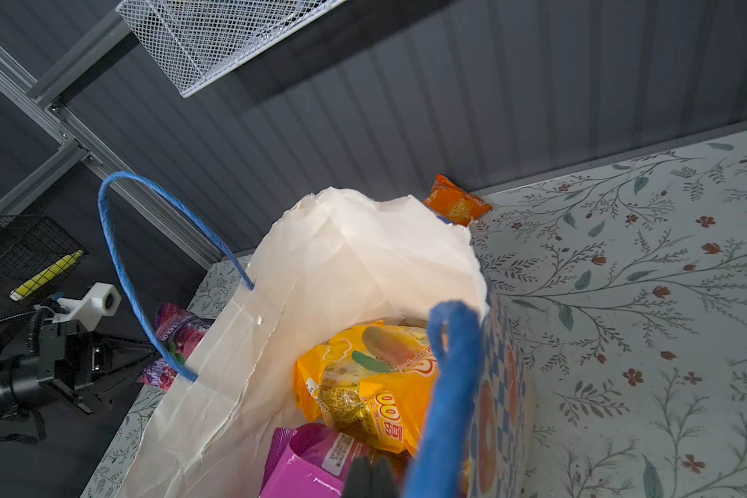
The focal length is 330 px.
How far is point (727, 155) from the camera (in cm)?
42.8
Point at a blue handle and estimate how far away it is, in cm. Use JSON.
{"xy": [184, 373], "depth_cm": 23.0}
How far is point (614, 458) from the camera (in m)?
0.311
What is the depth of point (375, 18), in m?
0.461
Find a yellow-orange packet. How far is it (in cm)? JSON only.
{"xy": [364, 379], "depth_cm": 26.6}
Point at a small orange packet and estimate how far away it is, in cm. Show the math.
Position in the image: (449, 199)
Endpoints: (432, 189), (478, 218)
Apparent size = sqrt((478 - 432)^2 + (218 - 189)^2) = 54 px
Physical size: about 9.5 cm
Depth = focal length * physical size / apparent size = 330 * 9.5 / 54 = 58.1 cm
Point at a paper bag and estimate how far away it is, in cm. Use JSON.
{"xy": [354, 260], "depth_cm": 31.0}
